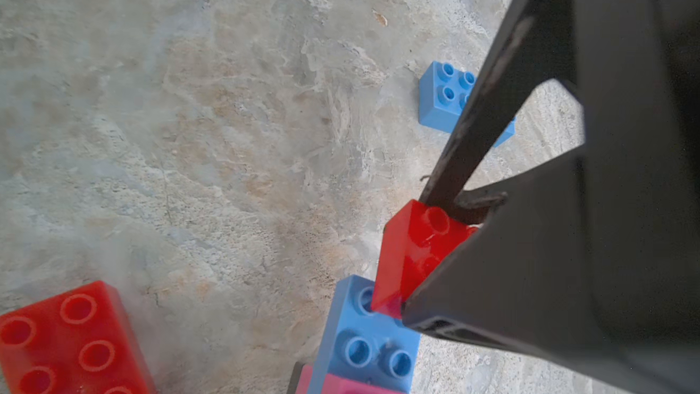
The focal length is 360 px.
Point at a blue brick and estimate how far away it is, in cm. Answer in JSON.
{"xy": [444, 85], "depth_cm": 21.0}
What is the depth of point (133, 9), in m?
0.159
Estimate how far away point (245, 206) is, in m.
0.162
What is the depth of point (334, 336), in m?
0.111
